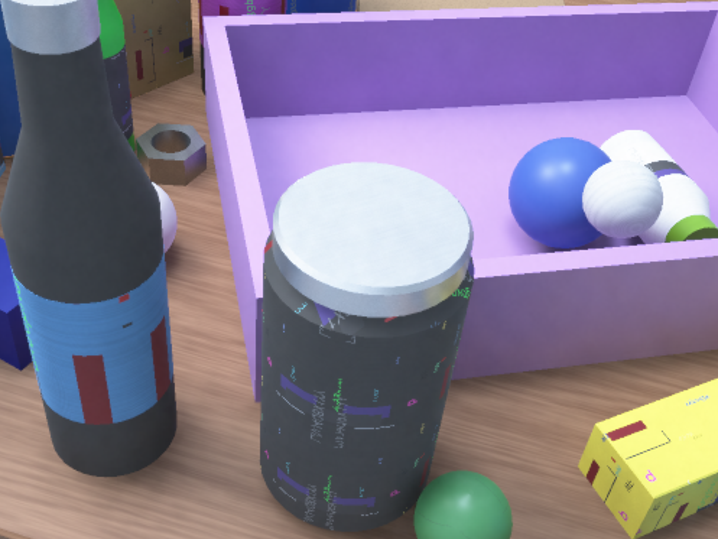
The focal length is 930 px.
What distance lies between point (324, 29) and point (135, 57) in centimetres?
13.5

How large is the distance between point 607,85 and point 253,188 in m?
0.34

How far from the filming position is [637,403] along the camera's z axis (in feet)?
1.62

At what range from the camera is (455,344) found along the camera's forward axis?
0.36 meters

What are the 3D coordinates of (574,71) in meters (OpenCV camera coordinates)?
(0.158, -0.145, 0.683)

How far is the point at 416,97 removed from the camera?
26.33 inches

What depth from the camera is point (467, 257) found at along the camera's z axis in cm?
33.8

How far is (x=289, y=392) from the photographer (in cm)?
36.7

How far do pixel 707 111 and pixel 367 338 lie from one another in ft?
1.54

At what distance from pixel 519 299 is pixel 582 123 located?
0.866 feet

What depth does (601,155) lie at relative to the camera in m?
0.54

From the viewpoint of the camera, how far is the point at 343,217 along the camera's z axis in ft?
1.13

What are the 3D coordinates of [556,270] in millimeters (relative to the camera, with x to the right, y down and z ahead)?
(96, 1, 453)

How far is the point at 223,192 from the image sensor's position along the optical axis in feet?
1.85

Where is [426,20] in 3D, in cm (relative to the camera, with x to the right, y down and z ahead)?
(4.6, -16.7, 62.7)

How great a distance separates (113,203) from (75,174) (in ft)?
0.06

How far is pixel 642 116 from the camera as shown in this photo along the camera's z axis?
2.279ft
